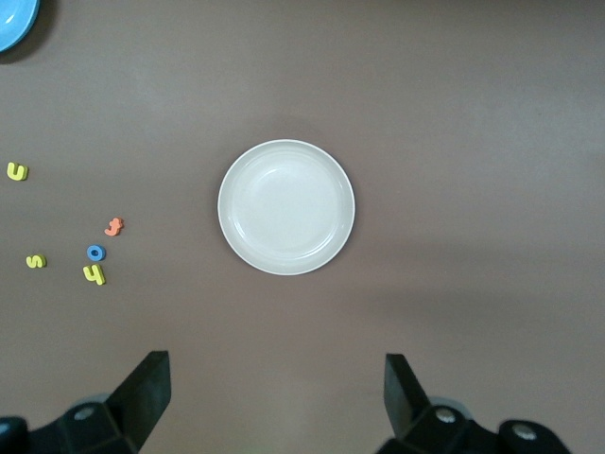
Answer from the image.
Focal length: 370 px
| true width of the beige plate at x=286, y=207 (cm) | 20.2 |
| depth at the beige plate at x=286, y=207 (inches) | 21.8 |
